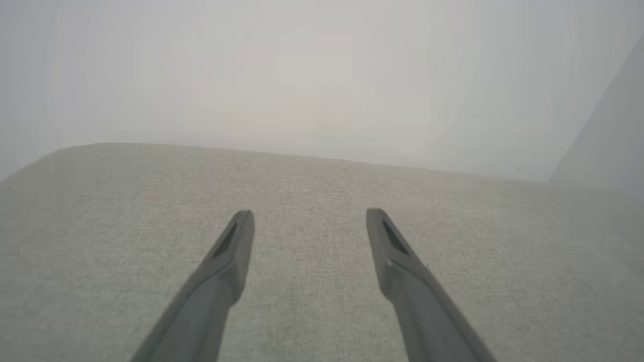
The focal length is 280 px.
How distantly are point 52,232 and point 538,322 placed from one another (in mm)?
390

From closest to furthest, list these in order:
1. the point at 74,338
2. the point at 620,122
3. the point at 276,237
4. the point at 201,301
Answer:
the point at 201,301
the point at 74,338
the point at 276,237
the point at 620,122

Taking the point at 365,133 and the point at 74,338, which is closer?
the point at 74,338

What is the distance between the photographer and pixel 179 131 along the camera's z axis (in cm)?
51.8

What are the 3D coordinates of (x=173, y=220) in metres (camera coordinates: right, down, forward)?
(-0.130, 0.034, 0.244)

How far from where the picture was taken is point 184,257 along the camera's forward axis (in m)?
0.212

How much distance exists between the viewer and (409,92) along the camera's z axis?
0.527 m

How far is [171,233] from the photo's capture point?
231 mm

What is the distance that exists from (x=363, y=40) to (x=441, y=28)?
13.2 centimetres

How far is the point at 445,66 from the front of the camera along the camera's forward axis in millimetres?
510

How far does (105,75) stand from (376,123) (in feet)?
1.564

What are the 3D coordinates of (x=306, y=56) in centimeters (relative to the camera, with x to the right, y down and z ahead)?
(-2.5, -20.8, 47.8)

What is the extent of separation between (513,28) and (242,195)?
53.4 centimetres

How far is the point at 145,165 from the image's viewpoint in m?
0.314

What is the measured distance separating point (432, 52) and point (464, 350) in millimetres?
530

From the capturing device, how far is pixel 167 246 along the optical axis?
0.219m

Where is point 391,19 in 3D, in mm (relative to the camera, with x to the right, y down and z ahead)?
(112, -259, 461)

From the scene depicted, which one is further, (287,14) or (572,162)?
(572,162)

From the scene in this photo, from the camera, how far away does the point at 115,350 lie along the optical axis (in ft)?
0.500

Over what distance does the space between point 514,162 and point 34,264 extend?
780mm

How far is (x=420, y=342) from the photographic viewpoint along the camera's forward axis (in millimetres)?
68

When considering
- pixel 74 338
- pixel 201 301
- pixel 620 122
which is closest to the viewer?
pixel 201 301

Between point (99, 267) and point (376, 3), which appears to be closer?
point (99, 267)
